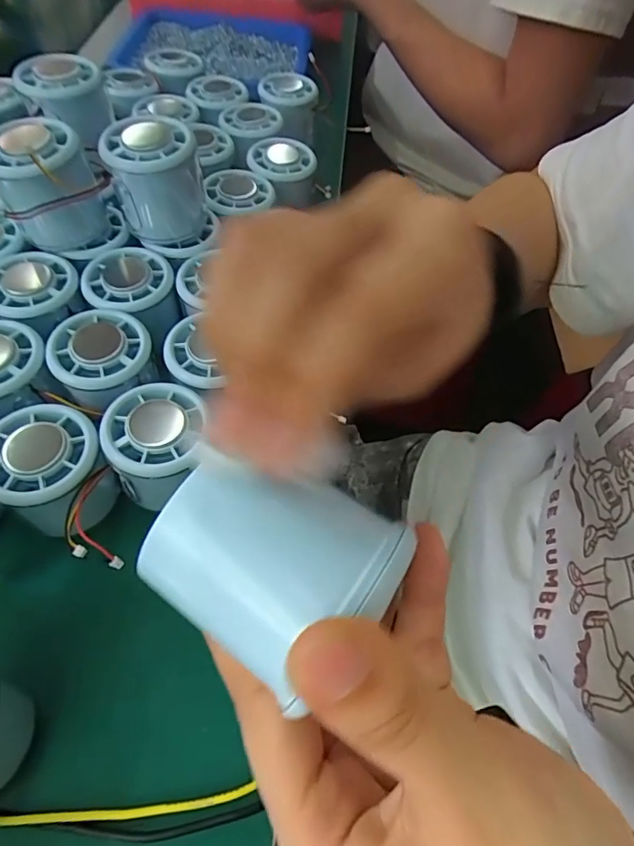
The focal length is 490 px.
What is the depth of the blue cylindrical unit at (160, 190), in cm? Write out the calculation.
Opposite edges: (157, 116), (157, 250)
Physical size ≈ 8.7 cm
Size in pixels = 250 - 116 = 134 px
Distance = focal length · physical size / size in pixels = 490 · 8.7 / 134 = 31.8 cm
